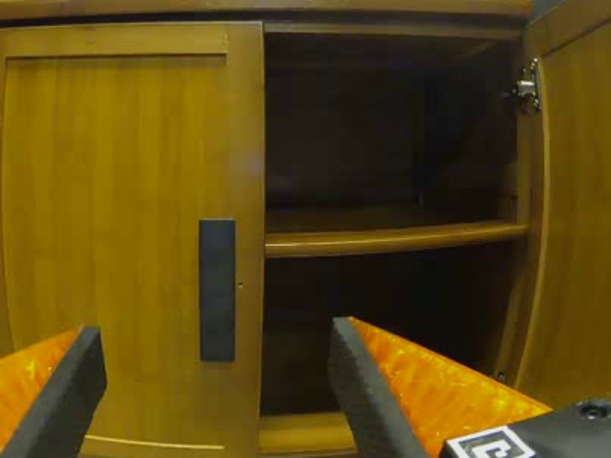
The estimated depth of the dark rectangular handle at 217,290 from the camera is 40.3 cm.
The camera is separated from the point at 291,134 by 75.8 cm.
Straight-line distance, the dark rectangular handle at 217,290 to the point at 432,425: 31.6 cm.
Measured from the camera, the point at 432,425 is 10.4 cm away.
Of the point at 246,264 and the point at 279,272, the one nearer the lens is the point at 246,264.
